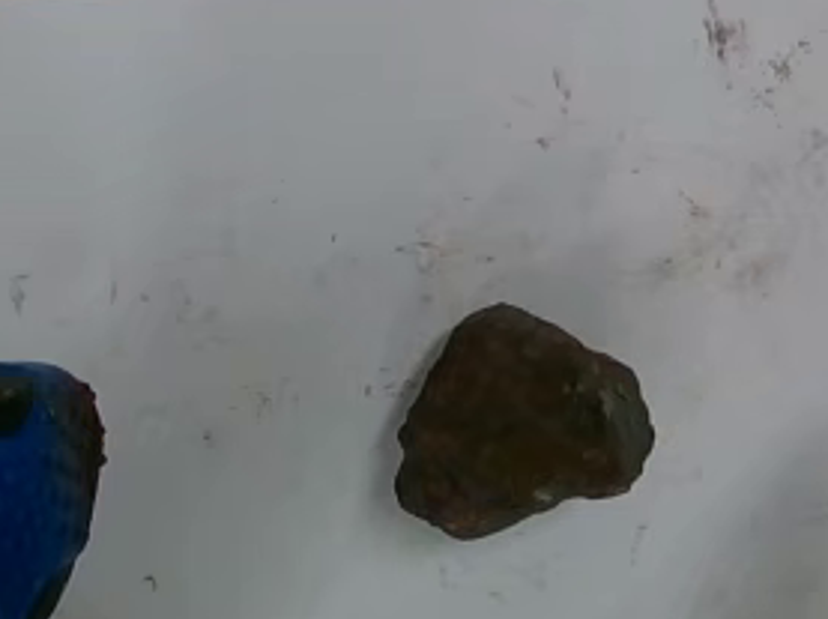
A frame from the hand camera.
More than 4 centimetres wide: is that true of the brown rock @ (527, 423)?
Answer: no
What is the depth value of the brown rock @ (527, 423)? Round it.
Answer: 12 centimetres
